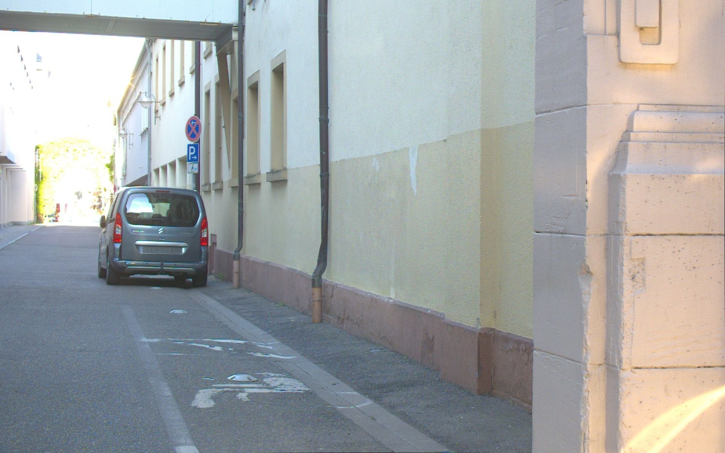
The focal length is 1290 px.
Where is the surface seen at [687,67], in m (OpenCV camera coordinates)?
(0.88, -0.41, 3.46)

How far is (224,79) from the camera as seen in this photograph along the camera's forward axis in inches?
1079

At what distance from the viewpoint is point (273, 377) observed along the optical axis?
10.0 metres

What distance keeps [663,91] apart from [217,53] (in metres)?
26.0

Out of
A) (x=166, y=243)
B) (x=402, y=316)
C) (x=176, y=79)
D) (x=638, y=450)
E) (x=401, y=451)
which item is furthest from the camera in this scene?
(x=176, y=79)

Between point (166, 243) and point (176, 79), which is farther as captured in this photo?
point (176, 79)

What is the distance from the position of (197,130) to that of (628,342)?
31.4 meters

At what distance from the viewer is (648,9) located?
11.2 feet

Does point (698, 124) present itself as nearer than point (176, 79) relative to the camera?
Yes

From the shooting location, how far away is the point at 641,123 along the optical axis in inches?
135

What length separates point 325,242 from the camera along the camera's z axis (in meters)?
15.2

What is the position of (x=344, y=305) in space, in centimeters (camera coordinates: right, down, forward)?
(-16, 89, 1382)

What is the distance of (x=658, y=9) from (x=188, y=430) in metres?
4.77

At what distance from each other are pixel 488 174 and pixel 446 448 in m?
2.15

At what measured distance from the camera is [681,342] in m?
3.37

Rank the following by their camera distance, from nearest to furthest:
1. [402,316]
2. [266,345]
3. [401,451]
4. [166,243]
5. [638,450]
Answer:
[638,450], [401,451], [402,316], [266,345], [166,243]

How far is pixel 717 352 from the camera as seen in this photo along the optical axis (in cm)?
340

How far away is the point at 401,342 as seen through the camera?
11.2 m

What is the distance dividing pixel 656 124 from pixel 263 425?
4.62 m

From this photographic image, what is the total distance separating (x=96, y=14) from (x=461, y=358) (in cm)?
1405

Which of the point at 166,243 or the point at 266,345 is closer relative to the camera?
the point at 266,345

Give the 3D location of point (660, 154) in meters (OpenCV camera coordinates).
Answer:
(0.79, -0.17, 3.39)

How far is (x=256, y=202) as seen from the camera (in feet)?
71.7
